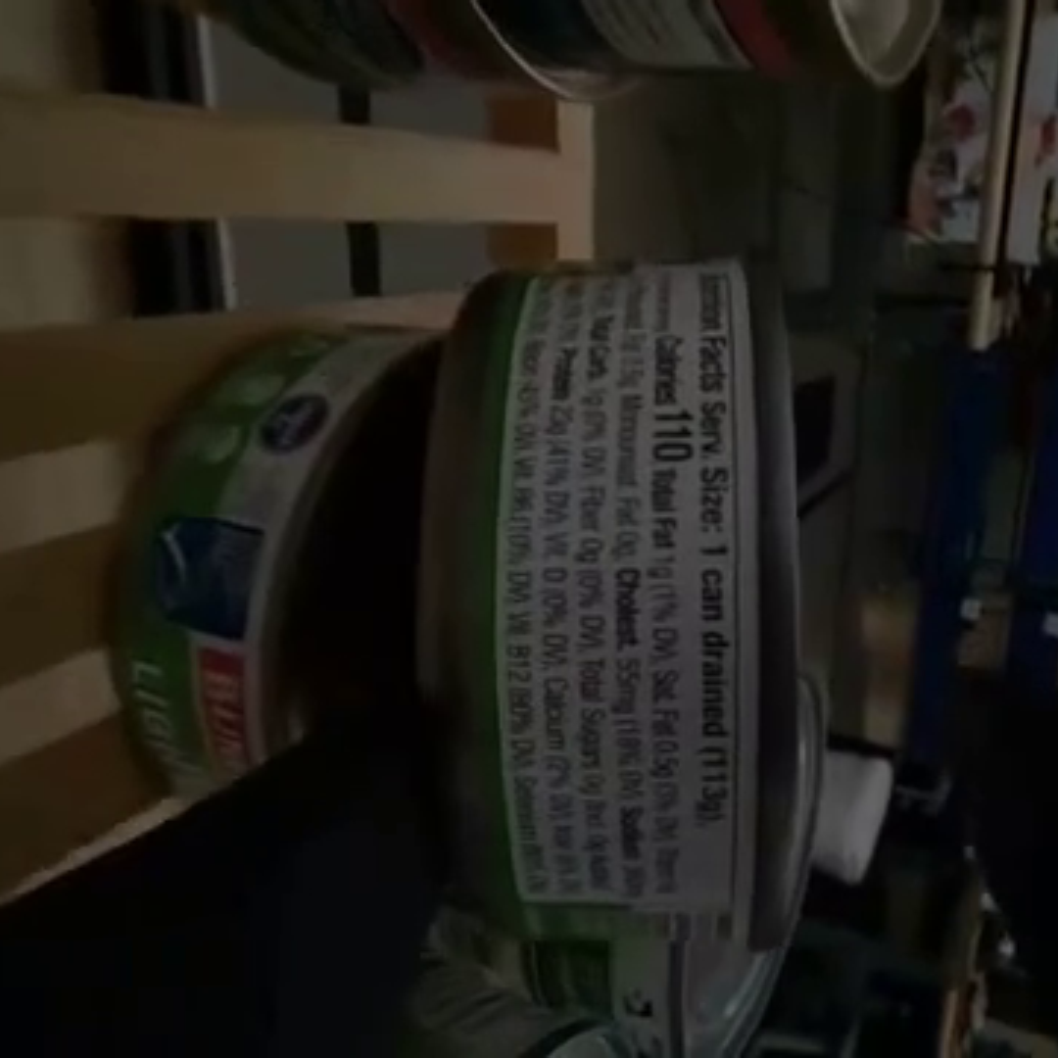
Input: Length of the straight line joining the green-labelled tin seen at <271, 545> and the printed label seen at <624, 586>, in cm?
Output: 4.9 cm.
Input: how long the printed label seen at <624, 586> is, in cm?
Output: 6.8 cm.
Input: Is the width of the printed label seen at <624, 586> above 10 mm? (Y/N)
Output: Y.
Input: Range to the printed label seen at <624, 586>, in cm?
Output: 9.1 cm.
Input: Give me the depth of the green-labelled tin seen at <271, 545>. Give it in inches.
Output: 4.5 in.
